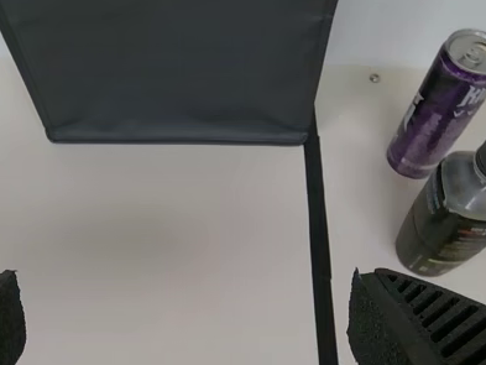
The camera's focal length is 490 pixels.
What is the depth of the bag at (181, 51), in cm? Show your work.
True size ≈ 28.9 cm
Edges: (10, 51), (324, 51)
Size in pixels = 324 − 10 = 314 px
Depth = focal length × true size ÷ size in pixels = 490 × 28.9 ÷ 314 = 45.1 cm
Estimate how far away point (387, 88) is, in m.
0.592
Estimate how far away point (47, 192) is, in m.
0.517
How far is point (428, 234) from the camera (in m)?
0.426
